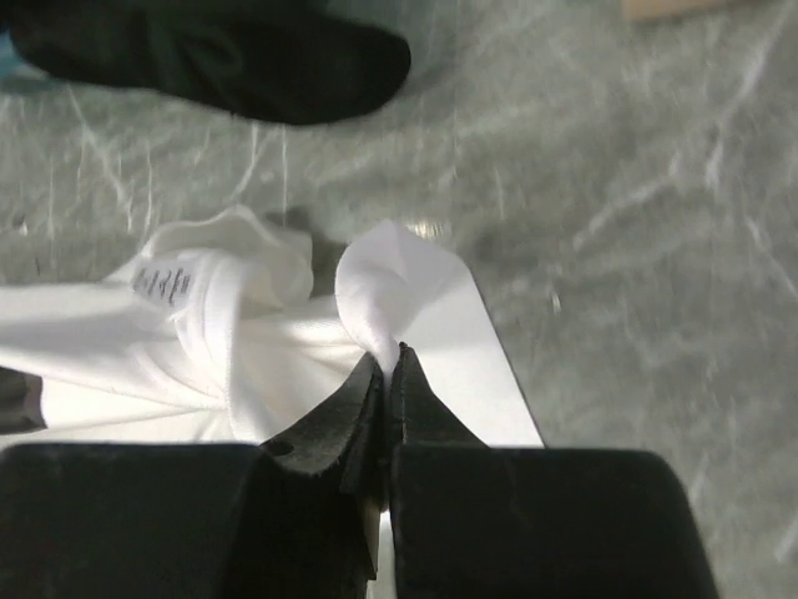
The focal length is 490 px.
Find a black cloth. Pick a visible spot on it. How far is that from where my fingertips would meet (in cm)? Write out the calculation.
Where the fingertips would meet: pixel (391, 358), depth ~ 14.9 cm
Black cloth: pixel (276, 61), depth ~ 18.5 cm
Forward = object depth - fingertip depth = 18.5 - 14.9 = 3.6 cm
Right of the fingertips ~ -4.5 cm
Down from the fingertips ~ -10.8 cm
Distance = sqrt(forward**2 + right**2 + down**2) = sqrt(3.6**2 + (-4.5)**2 + (-10.8)**2) = 12.2 cm
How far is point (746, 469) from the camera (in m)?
0.23
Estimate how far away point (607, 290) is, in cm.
23.6
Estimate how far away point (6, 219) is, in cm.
34.8
